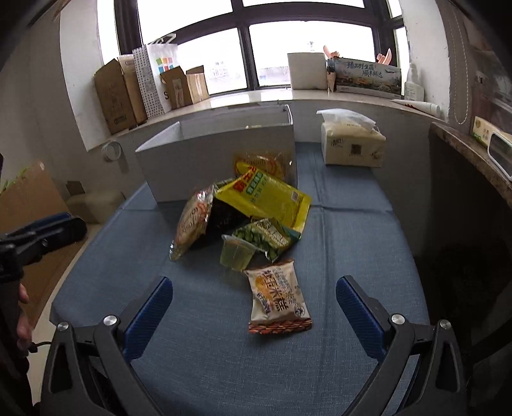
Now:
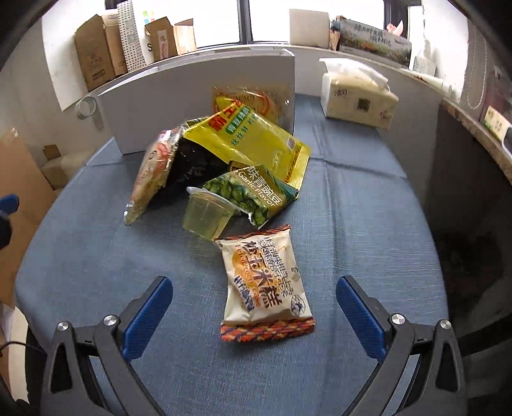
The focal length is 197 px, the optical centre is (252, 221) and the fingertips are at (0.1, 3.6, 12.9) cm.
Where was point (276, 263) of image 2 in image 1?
[284, 283]
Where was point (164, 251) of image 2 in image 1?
[205, 279]
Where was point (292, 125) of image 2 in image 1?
[296, 178]
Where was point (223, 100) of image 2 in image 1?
[242, 165]
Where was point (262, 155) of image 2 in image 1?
[273, 208]
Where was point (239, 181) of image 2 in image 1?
[258, 230]
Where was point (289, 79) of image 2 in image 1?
[290, 143]
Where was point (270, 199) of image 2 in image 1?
[280, 241]
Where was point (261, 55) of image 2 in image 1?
[268, 125]
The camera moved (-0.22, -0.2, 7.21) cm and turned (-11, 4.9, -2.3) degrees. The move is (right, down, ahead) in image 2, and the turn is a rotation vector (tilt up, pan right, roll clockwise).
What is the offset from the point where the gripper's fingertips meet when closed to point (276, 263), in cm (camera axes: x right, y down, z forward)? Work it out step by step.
Same point in image 1: (284, 283)
Lens distortion: too large to triangulate
Depth by eye ≈ 12.6 cm
Right of the camera = (x - centre x) · depth / focal length = (276 - 252) · 12.6 / 197 = 1.5 cm
Down from the camera = (y - centre y) · depth / focal length = (263 - 221) · 12.6 / 197 = 2.7 cm
From the fingertips = (right, down, depth) - fingertips = (1.5, 2.7, 12.6) - (0.1, 3.6, 12.9) = (1.4, -0.9, -0.3) cm
Between the fingers? maybe
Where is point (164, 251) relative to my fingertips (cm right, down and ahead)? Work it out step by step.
Same point in image 1: (205, 279)
Lens distortion: too large to triangulate
Depth by eye ≈ 15.7 cm
Right of the camera ≈ -7.6 cm
Down from the camera ≈ 2.6 cm
From the fingertips = (right, down, depth) - fingertips = (-7.6, 2.6, 15.7) - (0.1, 3.6, 12.9) = (-7.7, -1.0, 2.8) cm
Between the fingers? no
